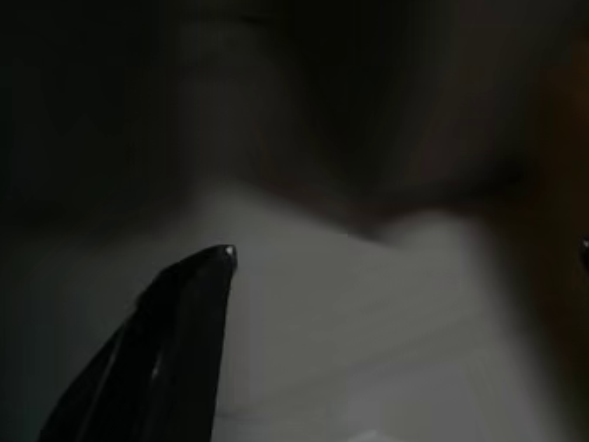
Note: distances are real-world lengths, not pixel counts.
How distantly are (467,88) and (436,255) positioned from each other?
276 millimetres

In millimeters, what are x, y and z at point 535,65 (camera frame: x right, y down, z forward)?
(292, -188, 825)

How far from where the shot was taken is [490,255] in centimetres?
100.7

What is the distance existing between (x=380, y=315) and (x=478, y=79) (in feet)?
1.15

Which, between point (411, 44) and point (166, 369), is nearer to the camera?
point (166, 369)

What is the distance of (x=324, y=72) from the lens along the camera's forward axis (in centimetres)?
87.8

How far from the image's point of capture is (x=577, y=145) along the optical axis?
0.86 m

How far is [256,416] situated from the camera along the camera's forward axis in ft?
2.93

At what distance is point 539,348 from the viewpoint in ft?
3.13

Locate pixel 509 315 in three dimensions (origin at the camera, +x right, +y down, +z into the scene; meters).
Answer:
(0.296, 0.129, 0.975)

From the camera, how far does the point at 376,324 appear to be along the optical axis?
3.200 feet

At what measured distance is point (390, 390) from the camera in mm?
932

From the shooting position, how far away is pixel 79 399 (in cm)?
8.1

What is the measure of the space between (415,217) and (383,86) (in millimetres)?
250

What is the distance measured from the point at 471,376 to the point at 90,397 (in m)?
0.93

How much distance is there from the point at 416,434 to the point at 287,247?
30.1 cm

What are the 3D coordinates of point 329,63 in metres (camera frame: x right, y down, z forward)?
(0.044, -0.196, 0.866)

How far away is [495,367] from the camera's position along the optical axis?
3.167 feet

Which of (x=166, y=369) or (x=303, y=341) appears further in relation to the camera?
(x=303, y=341)

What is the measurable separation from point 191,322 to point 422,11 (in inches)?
29.67

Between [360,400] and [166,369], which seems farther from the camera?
[360,400]
